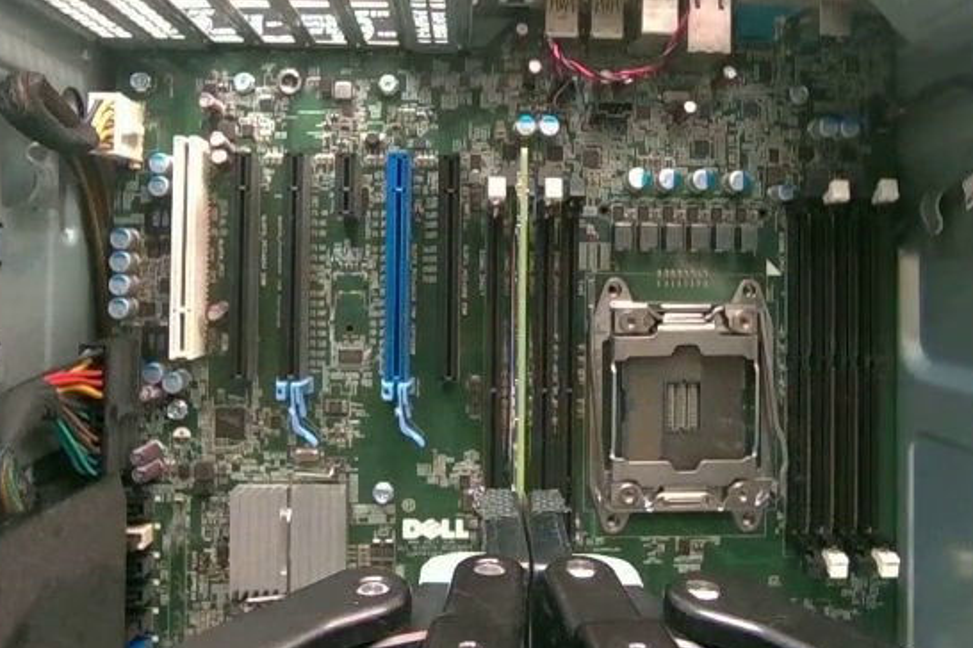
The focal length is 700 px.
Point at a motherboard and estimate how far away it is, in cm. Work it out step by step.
Position in the image: (425, 282)
Opposite edges: (122, 332), (886, 325)
Size in the image = sqrt((886 - 122)^2 + (332 - 325)^2) = 764 px
Actual size: about 31.3 cm
Depth = focal length * actual size / size in the image = 700 * 31.3 / 764 = 28.7 cm
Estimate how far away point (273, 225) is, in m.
0.28
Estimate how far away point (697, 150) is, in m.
0.29
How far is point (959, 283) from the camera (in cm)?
26.0
